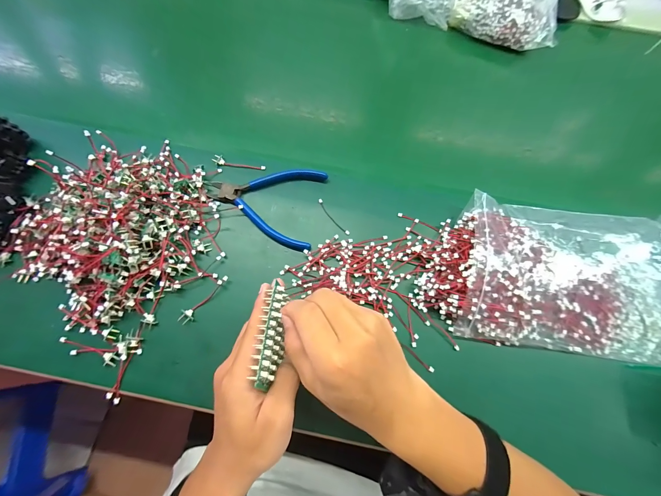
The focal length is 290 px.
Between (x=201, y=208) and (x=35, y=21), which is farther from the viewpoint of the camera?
(x=35, y=21)

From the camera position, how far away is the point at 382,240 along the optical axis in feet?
1.153

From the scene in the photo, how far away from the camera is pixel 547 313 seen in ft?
1.066

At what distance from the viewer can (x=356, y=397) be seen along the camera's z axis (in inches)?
7.63

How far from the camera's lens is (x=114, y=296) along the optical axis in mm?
309

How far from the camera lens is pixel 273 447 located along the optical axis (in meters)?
0.216

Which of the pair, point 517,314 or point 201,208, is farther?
point 201,208

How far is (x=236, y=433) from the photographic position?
20.9cm

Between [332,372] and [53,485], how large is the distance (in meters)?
1.076

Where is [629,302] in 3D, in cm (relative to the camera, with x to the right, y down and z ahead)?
(34.4, 6.2, 33.6)

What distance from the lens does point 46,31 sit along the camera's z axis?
867mm

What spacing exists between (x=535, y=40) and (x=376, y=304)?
49.4 centimetres

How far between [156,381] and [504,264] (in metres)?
0.386

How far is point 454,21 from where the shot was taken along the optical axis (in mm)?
489

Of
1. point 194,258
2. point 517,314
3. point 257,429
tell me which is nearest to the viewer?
point 257,429

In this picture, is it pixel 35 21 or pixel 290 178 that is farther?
pixel 35 21

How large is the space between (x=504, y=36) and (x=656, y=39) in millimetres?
282

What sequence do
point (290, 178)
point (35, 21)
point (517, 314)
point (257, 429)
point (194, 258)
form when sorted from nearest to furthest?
point (257, 429) < point (517, 314) < point (194, 258) < point (290, 178) < point (35, 21)

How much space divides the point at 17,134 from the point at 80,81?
0.942 m

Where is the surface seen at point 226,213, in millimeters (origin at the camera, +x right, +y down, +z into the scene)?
(-130, -42, 363)

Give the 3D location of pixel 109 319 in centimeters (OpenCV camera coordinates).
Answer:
(-23.5, 7.6, 31.0)

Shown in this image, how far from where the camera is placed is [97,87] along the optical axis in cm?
107.0

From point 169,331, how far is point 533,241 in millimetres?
410
